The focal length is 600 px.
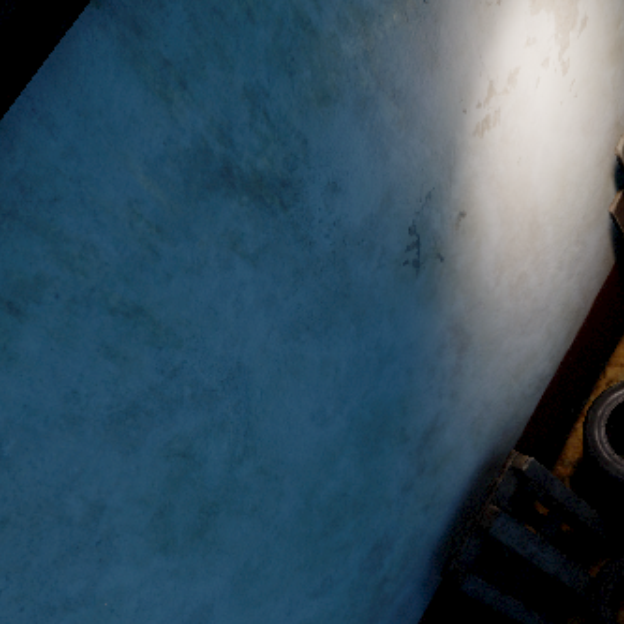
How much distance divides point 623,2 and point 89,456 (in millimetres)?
3017

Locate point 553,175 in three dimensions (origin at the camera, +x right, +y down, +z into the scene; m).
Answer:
(1.14, -0.63, 2.89)

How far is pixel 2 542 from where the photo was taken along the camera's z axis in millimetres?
1405

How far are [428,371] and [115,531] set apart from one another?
146 centimetres

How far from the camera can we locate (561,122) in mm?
2800

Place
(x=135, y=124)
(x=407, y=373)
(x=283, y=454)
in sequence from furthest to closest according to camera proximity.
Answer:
(x=407, y=373)
(x=283, y=454)
(x=135, y=124)

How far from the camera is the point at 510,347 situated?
3.10 meters

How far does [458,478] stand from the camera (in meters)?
3.10

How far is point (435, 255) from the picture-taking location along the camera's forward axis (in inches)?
93.7

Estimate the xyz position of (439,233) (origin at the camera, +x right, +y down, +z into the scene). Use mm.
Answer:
(492, -294, 2356)

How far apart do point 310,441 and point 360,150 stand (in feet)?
3.29

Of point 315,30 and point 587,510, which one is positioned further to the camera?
point 587,510

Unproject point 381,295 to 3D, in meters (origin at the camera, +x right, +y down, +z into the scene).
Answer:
(0.25, -0.05, 2.20)

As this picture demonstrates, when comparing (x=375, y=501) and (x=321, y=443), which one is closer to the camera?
(x=321, y=443)

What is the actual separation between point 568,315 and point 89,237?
2958mm

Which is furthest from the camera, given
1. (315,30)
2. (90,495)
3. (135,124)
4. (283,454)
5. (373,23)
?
(283,454)

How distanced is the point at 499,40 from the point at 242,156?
124 cm

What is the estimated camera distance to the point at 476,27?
7.14 feet

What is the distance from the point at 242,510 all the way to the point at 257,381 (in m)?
0.47

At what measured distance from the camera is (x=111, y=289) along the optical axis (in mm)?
1447

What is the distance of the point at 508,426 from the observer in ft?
11.1

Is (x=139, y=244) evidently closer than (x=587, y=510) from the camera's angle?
Yes

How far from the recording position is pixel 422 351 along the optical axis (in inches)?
98.6
